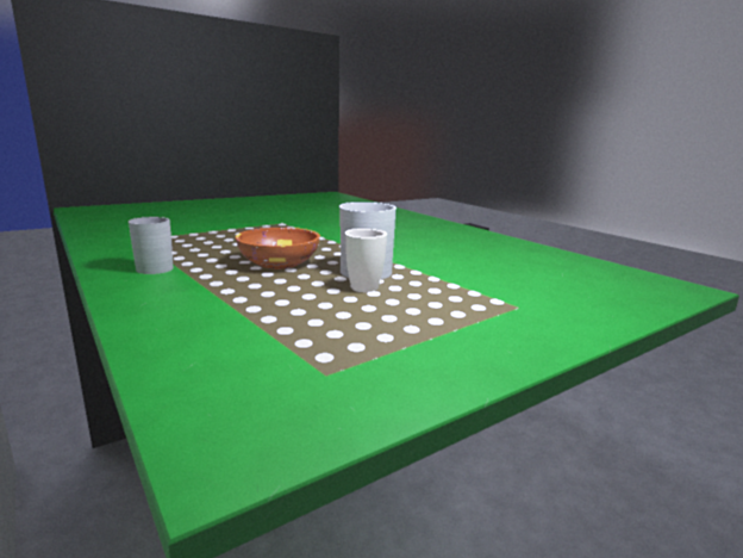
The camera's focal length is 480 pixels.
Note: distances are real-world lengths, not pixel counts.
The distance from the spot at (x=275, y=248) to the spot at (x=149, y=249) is 200 millimetres.
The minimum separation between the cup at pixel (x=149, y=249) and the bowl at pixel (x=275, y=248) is 103 millimetres.
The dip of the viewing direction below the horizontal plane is 18 degrees.
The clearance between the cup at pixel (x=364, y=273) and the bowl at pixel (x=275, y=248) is 94 millimetres.
